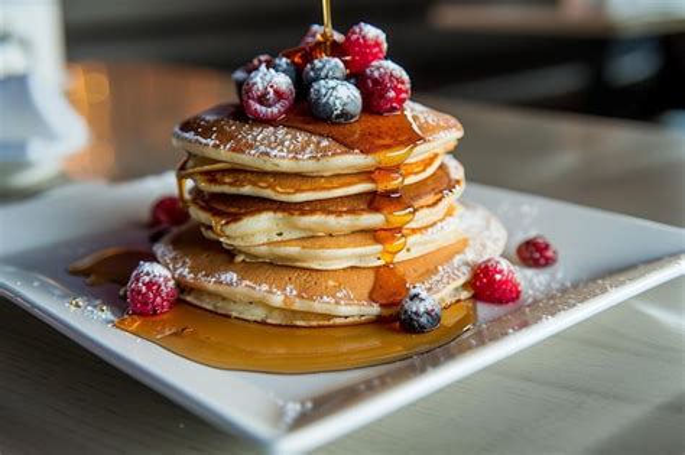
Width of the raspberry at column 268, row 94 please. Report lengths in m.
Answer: I'd put it at 0.02 metres.
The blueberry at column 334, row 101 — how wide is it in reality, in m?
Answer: I'd put it at 0.02 metres.
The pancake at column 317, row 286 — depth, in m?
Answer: 0.49 metres from the camera.
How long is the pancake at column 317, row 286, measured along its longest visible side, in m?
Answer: About 0.11 metres.
